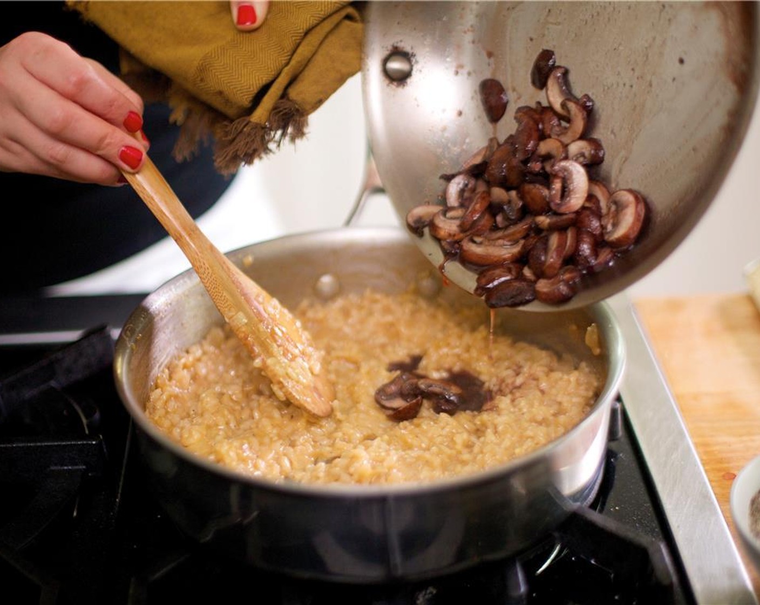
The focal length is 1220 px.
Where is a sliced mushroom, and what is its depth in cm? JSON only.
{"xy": [489, 251], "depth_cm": 71.1}
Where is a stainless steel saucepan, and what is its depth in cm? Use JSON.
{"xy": [361, 509], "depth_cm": 57.9}
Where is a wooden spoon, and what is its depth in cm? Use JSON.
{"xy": [243, 303], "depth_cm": 72.1}
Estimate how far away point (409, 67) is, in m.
0.73
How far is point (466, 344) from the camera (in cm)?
80.2
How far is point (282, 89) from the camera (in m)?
0.74
